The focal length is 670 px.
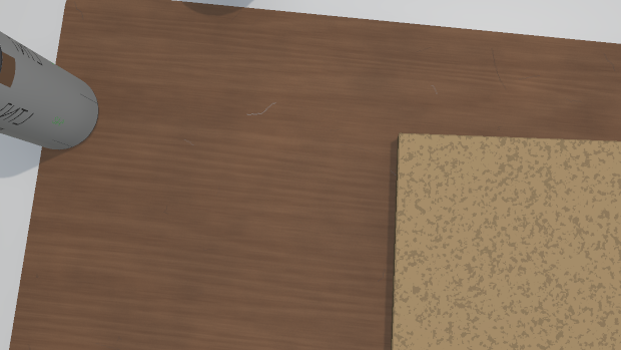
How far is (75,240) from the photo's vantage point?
1.552 ft

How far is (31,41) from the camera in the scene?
494 mm

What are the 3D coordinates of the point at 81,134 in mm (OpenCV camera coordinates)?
(-155, -27, 467)

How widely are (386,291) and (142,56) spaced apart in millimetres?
238

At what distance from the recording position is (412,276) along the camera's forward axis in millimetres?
428

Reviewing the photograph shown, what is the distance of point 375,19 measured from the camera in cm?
47.6

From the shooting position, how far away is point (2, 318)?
0.473 meters

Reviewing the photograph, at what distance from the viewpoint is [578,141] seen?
0.429 meters

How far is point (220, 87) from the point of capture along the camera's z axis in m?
0.477

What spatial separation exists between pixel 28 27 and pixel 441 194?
1.043 ft

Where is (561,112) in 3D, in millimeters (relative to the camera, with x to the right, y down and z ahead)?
(177, -44, 456)

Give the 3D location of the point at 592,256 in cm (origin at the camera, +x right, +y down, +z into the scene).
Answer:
(18.3, 5.3, 42.0)

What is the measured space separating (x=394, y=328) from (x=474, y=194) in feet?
0.333

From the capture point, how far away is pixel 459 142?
0.436 m

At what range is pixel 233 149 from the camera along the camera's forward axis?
47.1 cm
